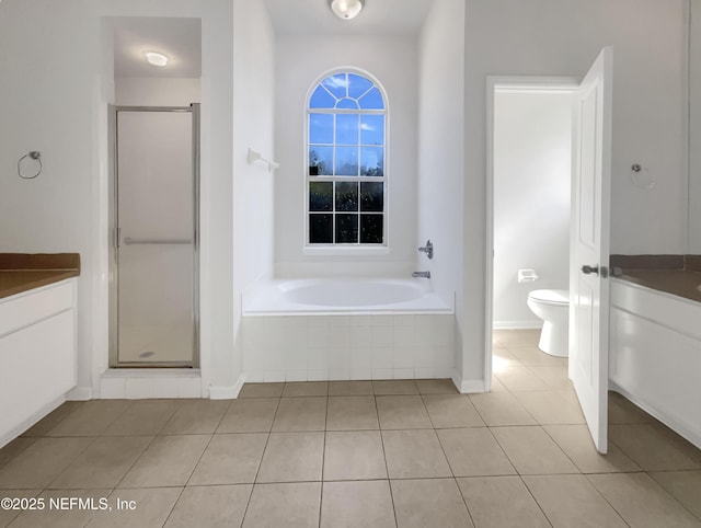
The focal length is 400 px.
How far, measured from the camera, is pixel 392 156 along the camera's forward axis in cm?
394

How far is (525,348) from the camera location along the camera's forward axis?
11.0 feet

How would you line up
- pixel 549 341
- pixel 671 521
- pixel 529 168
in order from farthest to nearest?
1. pixel 529 168
2. pixel 549 341
3. pixel 671 521

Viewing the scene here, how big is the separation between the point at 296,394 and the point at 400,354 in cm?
74

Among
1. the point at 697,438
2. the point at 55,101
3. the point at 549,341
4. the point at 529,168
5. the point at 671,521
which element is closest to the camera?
the point at 671,521

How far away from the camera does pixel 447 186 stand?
2.82 m

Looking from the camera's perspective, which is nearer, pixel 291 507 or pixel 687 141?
pixel 291 507

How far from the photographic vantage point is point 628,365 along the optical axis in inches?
89.4

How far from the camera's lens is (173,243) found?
288 cm

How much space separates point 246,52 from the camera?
270cm

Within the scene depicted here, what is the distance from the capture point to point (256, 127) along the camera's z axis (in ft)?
10.0

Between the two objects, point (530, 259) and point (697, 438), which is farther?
point (530, 259)

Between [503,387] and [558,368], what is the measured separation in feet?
2.04

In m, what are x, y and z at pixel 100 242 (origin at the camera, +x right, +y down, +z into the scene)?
(-1.50, -0.13, 2.39)

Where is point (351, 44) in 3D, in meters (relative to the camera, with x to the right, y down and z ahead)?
(0.01, -2.12, 3.85)

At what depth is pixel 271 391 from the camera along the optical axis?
2.54m

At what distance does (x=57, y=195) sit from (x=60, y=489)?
1.60 meters

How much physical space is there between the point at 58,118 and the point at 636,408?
377 cm

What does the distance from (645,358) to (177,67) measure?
3.81 metres

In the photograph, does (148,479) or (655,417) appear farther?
(655,417)

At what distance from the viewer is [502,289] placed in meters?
3.93

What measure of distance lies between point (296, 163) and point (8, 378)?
109 inches

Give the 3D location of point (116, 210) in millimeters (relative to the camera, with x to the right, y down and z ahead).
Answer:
(-1463, -332, 2490)
